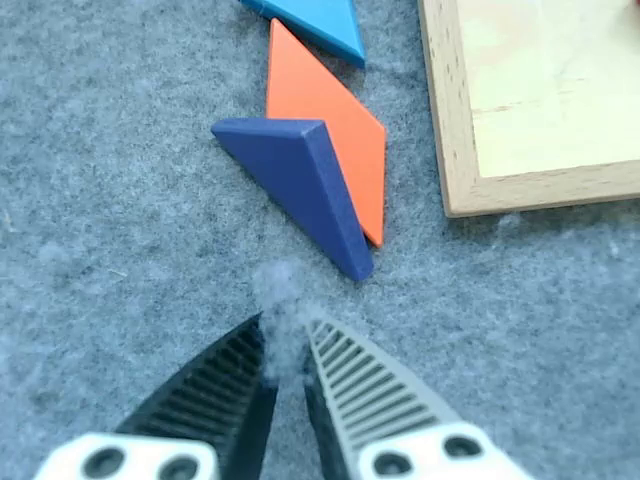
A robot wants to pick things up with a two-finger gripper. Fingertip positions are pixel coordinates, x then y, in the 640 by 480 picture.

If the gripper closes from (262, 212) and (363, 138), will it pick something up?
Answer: Yes

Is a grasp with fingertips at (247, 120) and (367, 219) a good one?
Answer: No

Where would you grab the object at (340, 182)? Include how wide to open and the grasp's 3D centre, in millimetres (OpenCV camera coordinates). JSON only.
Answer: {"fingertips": [[256, 209], [355, 121]], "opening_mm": 37, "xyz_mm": [-3, -20, 124]}

